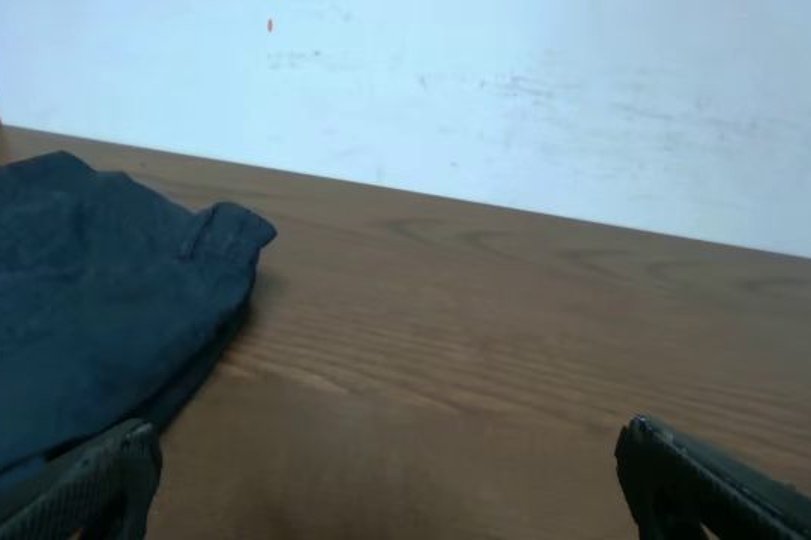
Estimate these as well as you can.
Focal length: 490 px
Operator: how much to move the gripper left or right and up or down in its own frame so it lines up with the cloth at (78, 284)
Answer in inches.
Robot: left by 6.8in and down by 2.0in
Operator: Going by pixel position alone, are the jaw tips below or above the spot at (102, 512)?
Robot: above
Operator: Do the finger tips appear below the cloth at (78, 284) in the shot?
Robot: yes
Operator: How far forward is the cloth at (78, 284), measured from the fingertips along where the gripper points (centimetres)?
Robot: ~16.6cm
